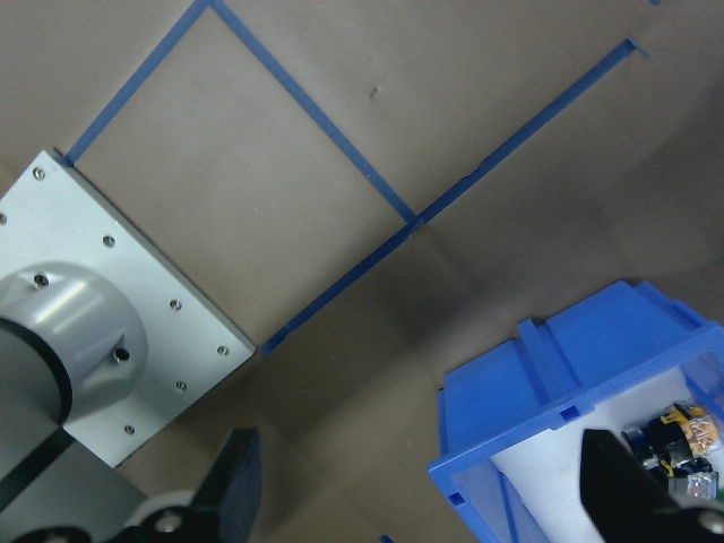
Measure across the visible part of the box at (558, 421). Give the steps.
True span: about 21.4 cm
Opposite edges: (460, 514), (684, 304)
Span in pixels = sqrt((684 - 460)^2 + (514 - 304)^2) = 307 px
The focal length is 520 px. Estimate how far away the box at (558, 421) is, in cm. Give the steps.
Distance = focal length * true span / span in pixels = 520 * 21.4 / 307 = 36.2 cm
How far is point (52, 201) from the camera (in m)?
0.459
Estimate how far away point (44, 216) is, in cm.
46.4
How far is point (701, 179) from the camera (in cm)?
40.8
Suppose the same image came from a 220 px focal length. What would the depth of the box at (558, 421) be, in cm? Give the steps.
Distance = focal length * true span / span in pixels = 220 * 21.4 / 307 = 15.3 cm
